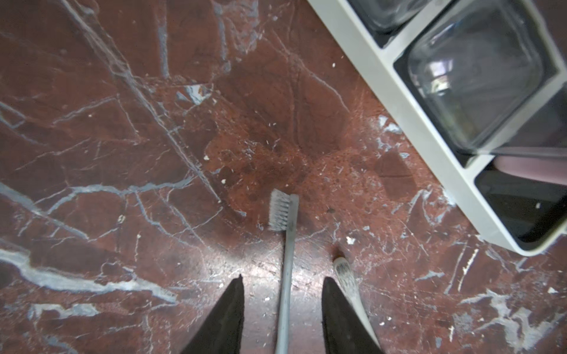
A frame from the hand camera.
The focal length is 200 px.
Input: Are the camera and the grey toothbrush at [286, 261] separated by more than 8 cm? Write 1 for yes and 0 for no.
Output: 1
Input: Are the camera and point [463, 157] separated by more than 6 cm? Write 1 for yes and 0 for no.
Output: 1
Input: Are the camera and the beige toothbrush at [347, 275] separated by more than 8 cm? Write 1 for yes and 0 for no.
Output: 1
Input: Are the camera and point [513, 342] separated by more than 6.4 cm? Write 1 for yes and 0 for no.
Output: 1
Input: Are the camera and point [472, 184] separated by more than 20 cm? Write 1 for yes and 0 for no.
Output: 0
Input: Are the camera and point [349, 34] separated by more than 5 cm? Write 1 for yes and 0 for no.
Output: 1
